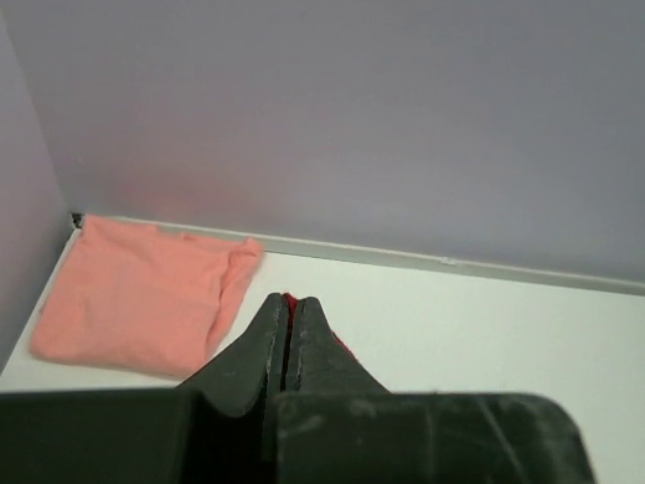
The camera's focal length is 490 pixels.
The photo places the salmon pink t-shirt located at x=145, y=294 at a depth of 0.64 meters.
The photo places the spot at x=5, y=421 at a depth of 0.03 meters.
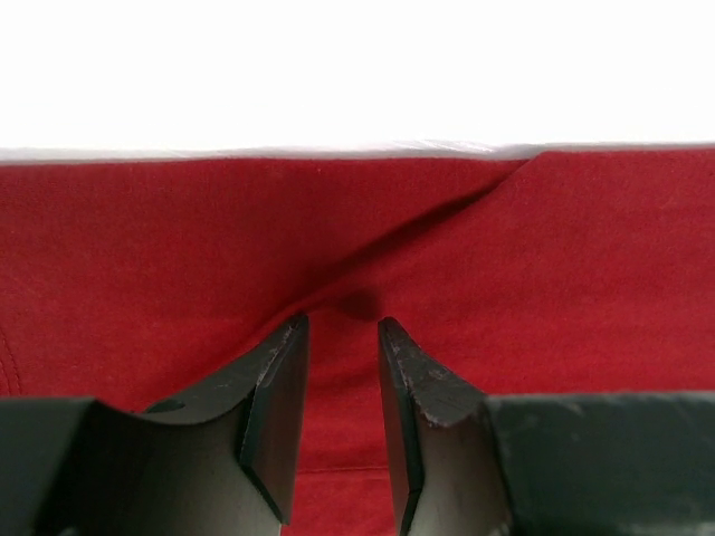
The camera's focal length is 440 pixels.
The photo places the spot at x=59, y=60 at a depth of 0.11 meters.
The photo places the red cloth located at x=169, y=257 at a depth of 0.14 meters.
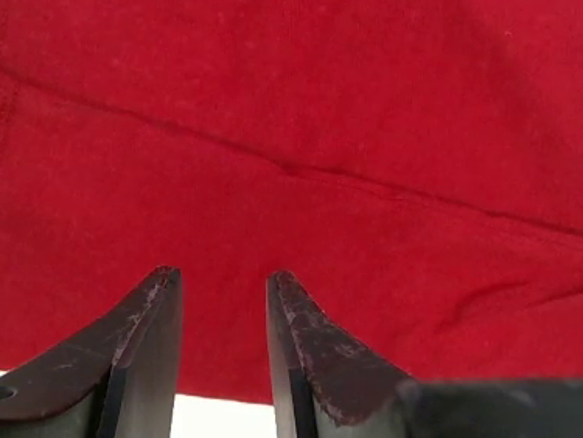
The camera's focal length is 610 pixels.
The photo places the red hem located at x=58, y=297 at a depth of 0.26 meters.
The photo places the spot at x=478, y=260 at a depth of 0.31 meters.
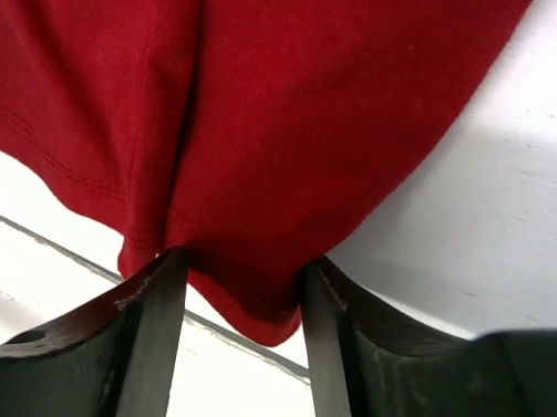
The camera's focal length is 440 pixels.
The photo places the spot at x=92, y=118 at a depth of 0.15 meters.
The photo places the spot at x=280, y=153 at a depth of 0.12 meters.
